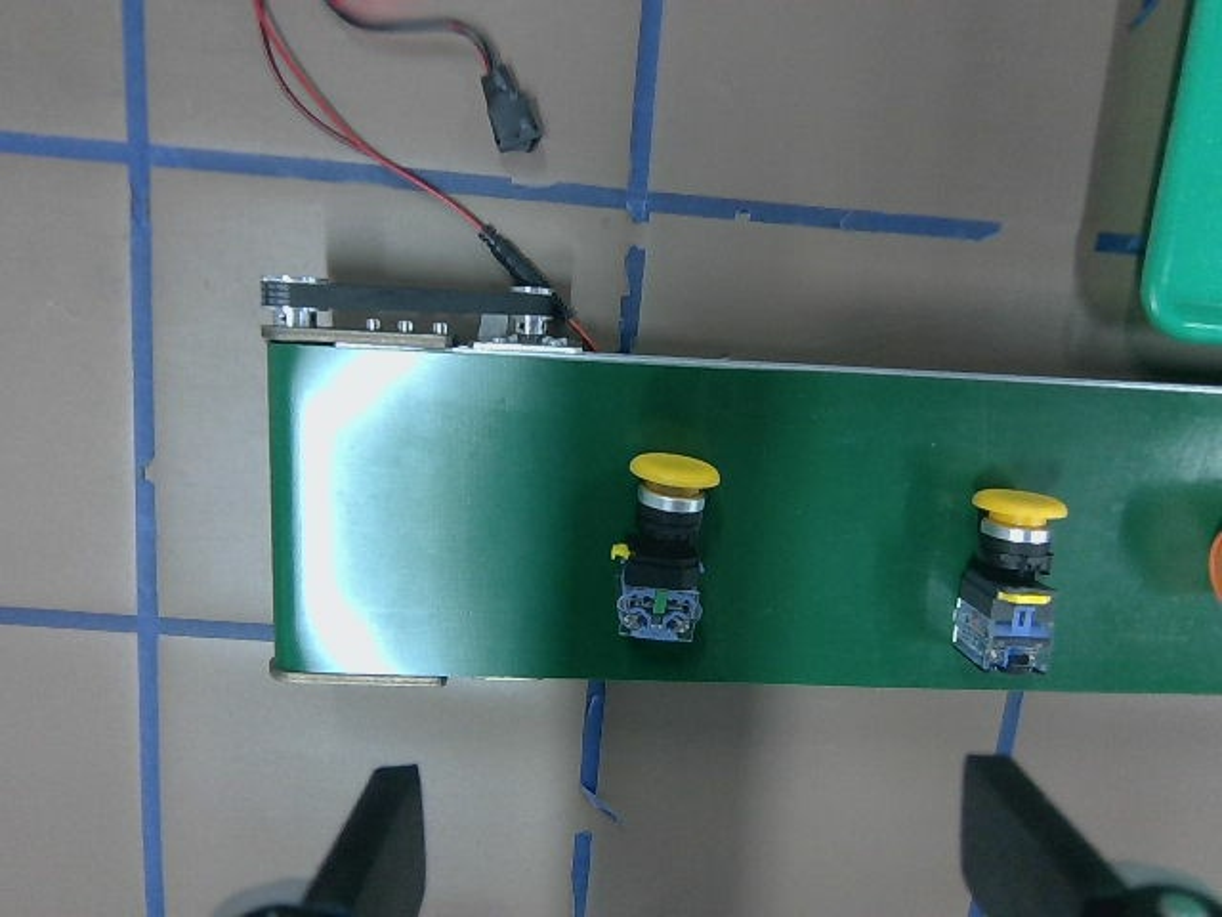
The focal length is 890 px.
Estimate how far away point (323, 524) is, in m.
0.387
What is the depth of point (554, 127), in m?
0.429
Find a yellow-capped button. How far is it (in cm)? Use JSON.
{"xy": [1012, 507], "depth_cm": 38.4}
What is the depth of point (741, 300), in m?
0.451
